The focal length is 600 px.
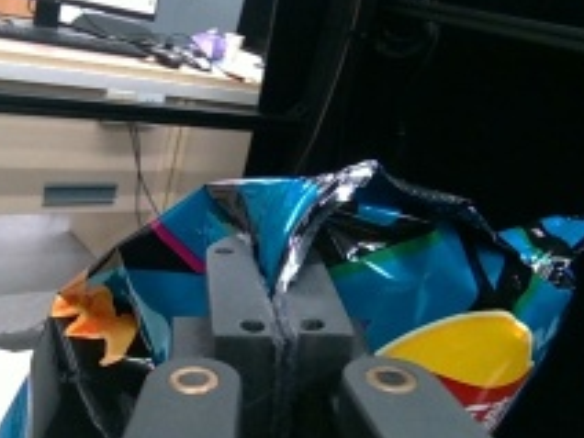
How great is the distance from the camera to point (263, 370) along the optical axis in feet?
0.268

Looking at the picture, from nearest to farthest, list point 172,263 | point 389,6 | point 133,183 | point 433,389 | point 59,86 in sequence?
point 433,389
point 172,263
point 59,86
point 389,6
point 133,183

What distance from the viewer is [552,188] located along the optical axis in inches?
52.75

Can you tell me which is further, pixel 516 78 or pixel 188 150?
pixel 188 150

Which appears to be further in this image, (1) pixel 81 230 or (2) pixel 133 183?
(1) pixel 81 230

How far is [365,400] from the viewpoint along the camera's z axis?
0.070m

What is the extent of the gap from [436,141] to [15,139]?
101.5cm

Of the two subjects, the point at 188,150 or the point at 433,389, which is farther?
the point at 188,150

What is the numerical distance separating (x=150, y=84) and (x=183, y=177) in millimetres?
349

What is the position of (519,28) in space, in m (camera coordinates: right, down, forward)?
(0.441, -0.375, 1.291)

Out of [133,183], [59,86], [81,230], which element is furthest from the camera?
[81,230]

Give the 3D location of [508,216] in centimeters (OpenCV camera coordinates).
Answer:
(46.5, -0.3, 140.6)

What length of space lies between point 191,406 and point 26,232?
85.01 inches

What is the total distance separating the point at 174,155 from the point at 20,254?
0.662m

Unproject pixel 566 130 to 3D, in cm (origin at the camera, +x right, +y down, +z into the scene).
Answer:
(53.9, -17.4, 131.0)

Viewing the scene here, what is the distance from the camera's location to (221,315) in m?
0.086

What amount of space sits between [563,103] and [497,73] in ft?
0.528

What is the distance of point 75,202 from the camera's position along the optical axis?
153.8cm

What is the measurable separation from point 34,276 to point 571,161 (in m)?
1.457

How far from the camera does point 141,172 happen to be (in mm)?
1636

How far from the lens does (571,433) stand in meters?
1.323

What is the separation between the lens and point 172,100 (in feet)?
5.023

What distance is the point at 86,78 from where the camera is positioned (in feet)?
4.464
